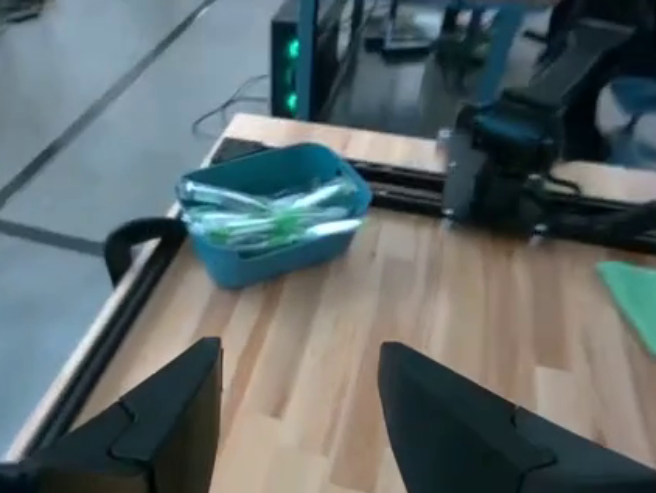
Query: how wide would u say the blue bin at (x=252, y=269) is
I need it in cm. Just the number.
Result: 21.3
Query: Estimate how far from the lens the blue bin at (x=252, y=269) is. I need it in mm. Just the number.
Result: 557
